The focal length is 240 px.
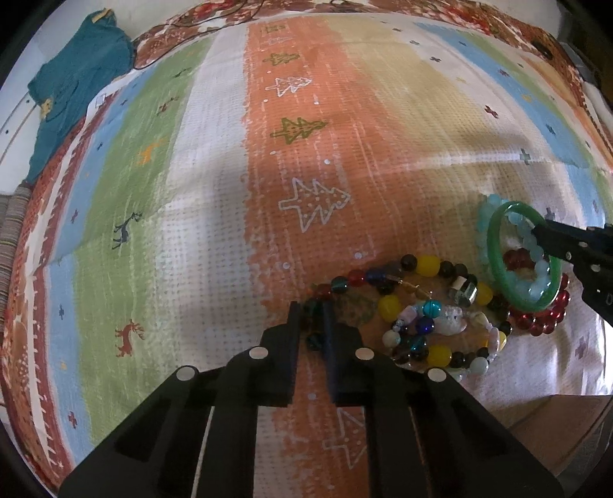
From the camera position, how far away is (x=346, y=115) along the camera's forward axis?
159mm

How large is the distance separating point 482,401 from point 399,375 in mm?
91

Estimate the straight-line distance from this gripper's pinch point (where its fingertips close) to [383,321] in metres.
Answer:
0.04

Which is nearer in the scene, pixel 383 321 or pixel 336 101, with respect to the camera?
pixel 383 321

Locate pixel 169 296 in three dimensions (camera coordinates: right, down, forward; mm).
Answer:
(-86, 27, 123)

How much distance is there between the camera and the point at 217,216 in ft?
0.45

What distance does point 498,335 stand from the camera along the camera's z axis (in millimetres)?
90

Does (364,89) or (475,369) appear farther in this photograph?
(364,89)

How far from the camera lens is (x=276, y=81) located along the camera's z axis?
0.600ft

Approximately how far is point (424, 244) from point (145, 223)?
188 millimetres

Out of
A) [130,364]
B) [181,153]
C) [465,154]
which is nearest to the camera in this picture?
[130,364]

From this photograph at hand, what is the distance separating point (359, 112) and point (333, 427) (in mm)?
211

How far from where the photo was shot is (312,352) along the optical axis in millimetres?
109

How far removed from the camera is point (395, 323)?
0.11 m

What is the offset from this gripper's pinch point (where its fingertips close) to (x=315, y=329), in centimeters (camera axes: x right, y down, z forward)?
(0.3, 0.3, -1.7)

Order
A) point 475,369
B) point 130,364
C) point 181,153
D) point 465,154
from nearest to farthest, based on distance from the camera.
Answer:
point 475,369 < point 130,364 < point 465,154 < point 181,153

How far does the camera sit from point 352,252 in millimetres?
126

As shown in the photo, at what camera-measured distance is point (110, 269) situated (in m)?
0.13

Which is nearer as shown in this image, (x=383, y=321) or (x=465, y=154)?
(x=383, y=321)

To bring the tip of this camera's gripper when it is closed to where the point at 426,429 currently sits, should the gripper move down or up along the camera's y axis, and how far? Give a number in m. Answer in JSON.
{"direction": "down", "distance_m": 0.019}

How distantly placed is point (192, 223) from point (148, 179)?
0.246ft

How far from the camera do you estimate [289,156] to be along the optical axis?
14.9 cm

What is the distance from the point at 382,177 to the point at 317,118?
0.07 metres

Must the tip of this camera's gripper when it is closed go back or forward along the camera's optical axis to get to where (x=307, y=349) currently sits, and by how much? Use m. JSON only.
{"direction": "back", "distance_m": 0.020}

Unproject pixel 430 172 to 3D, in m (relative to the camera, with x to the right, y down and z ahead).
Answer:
(0.080, -0.054, 0.137)

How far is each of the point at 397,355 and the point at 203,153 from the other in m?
0.19

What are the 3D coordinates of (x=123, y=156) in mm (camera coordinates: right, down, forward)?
(-200, -104, 177)
